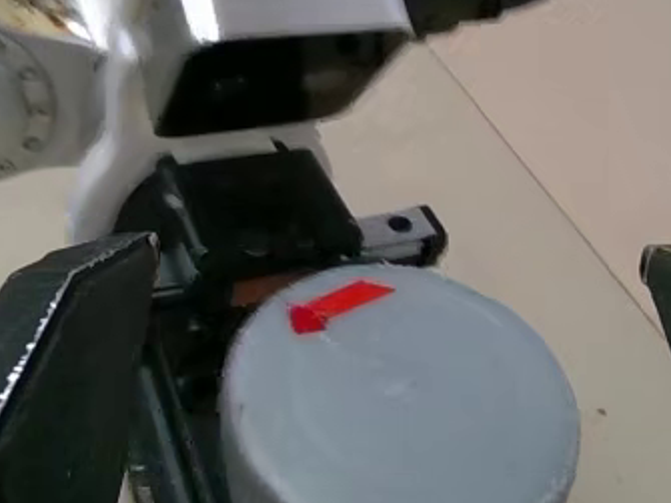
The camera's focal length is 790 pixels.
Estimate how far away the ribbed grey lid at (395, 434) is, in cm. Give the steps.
Actual span ≈ 4.6 cm
Opposite edges: (221, 384), (571, 485)
Apparent span = √((571 - 221)² + (485 - 384)²) = 364 px
Depth = focal length × actual span / apparent span = 790 × 4.6 / 364 = 10.0 cm
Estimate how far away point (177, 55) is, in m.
0.125
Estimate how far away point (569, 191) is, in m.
0.439
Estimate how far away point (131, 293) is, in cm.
9.0
